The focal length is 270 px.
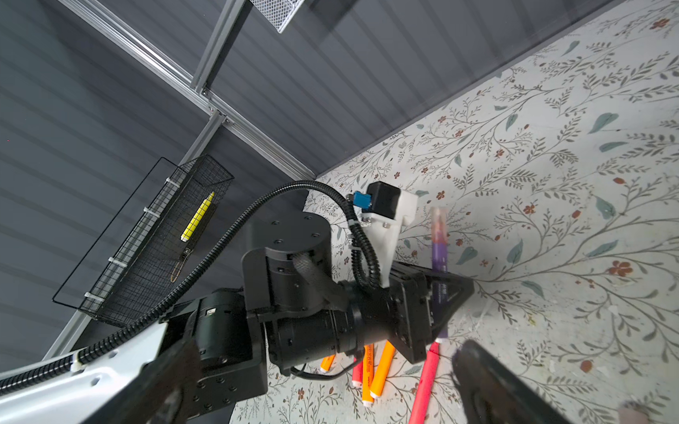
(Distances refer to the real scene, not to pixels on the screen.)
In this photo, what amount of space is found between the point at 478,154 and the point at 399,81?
279 mm

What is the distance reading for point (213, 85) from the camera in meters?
0.774

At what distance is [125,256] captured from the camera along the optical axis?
1.898 ft

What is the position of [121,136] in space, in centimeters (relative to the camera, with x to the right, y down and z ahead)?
(-55.3, -17.9, 64.0)

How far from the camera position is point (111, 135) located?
626 mm

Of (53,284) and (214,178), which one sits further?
(214,178)

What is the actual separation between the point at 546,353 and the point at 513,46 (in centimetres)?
51.4

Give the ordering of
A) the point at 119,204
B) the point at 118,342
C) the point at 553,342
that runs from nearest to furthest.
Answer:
the point at 118,342 < the point at 553,342 < the point at 119,204

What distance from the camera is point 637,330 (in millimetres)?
244

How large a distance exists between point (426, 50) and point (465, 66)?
9.0 centimetres

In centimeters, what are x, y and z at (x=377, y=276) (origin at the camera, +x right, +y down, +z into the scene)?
(3.2, 5.2, 23.0)

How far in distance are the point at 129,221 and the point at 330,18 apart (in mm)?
635

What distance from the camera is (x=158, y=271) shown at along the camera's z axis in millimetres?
625

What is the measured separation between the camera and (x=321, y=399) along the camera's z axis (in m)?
0.456

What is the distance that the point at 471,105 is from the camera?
1.745 ft

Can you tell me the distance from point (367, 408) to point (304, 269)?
1.032 feet

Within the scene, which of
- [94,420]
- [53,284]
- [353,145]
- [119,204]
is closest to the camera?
[94,420]

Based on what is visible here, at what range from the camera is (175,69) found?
0.740 metres

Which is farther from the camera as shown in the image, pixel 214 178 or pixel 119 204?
pixel 214 178

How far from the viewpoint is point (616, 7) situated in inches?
15.91

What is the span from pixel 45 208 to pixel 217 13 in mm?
545

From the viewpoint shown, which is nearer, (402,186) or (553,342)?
(553,342)

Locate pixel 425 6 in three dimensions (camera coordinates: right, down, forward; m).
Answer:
(0.161, -0.367, 0.499)
